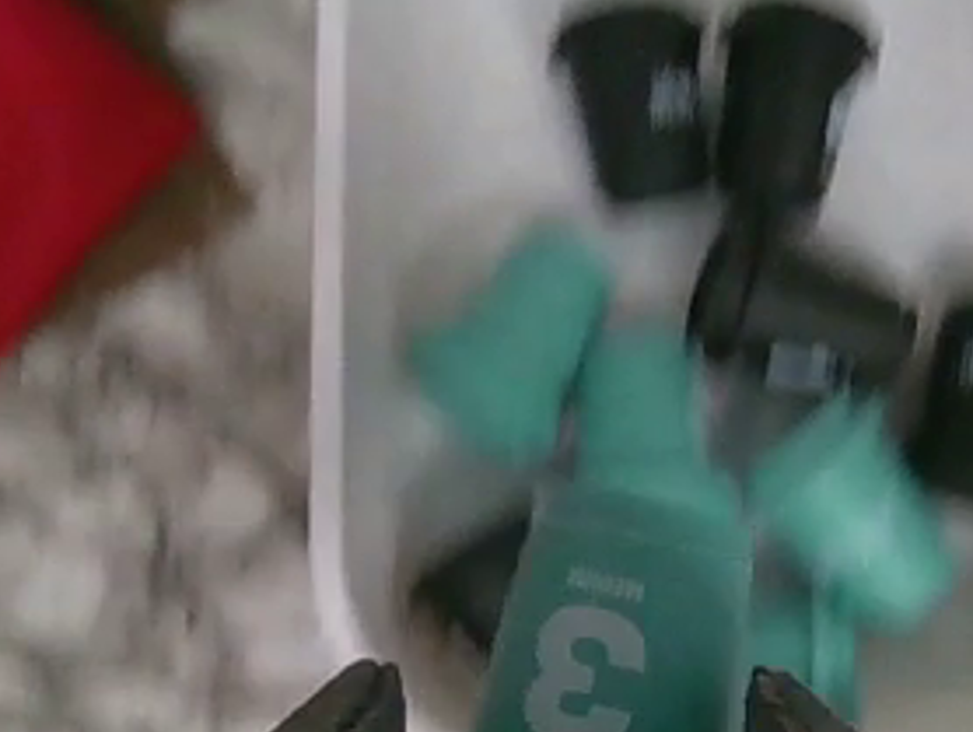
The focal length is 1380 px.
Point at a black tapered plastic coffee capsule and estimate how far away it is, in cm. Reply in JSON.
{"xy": [631, 54], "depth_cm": 29.1}
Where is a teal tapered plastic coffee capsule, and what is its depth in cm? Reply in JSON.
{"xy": [498, 369], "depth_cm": 28.2}
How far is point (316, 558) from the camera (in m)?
0.240
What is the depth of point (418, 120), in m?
0.318
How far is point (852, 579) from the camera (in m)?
0.279
